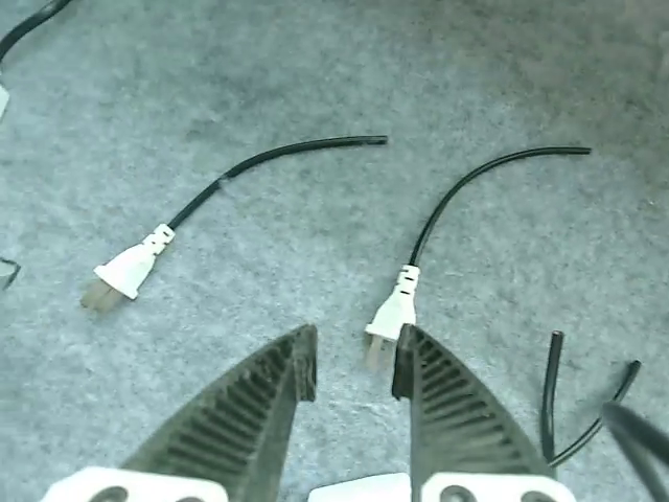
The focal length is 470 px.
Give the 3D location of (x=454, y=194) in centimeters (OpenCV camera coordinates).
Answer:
(5.6, -3.0, 24.6)

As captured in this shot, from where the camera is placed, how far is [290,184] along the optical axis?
0.25 meters

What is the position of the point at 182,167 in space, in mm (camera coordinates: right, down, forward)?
(-87, -44, 249)

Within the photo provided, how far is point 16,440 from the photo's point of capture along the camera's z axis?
0.23 metres

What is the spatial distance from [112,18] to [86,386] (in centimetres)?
19.8

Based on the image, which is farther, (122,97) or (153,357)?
(122,97)

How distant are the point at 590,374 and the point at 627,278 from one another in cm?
5.4

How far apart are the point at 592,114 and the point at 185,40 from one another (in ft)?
0.74

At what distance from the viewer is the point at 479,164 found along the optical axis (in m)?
0.25

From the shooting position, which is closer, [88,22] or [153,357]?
[153,357]

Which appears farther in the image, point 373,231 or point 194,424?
point 373,231

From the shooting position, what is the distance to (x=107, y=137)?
0.25 metres

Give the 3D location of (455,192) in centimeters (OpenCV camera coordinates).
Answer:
(5.7, -3.1, 24.7)

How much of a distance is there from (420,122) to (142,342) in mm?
184

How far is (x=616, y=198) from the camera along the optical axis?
252 millimetres

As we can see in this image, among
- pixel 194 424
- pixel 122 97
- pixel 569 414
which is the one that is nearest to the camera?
pixel 194 424

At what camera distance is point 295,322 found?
238 millimetres

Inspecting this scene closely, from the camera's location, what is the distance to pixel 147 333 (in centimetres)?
23.6

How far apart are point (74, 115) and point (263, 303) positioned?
0.14 meters

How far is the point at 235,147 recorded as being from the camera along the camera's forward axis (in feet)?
0.82

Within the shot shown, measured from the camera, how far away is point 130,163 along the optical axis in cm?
24.9

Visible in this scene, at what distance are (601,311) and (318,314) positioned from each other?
145 millimetres

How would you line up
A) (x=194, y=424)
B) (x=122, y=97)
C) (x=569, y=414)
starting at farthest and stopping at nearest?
(x=122, y=97)
(x=569, y=414)
(x=194, y=424)
